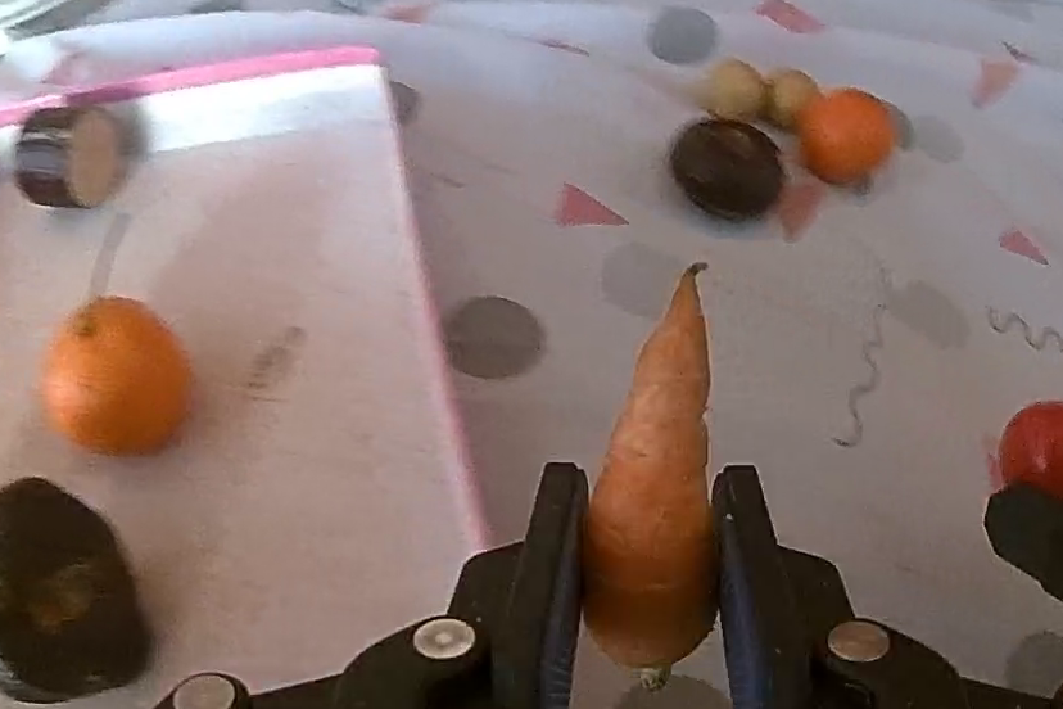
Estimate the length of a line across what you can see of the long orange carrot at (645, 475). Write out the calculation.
Real size ~ 1.6 cm
Edges: (597, 475), (708, 475)
Apparent size = 708 - 597 = 111 px
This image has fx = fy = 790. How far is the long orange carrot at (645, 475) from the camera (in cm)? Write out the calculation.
Distance from the camera = focal length * real size / apparent size = 790 * 1.6 / 111 = 11.4 cm
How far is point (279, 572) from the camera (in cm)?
16.1
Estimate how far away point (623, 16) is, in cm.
33.9
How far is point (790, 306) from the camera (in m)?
0.258
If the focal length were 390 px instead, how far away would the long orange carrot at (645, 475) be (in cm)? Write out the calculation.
Distance from the camera = focal length * real size / apparent size = 390 * 1.6 / 111 = 5.6 cm
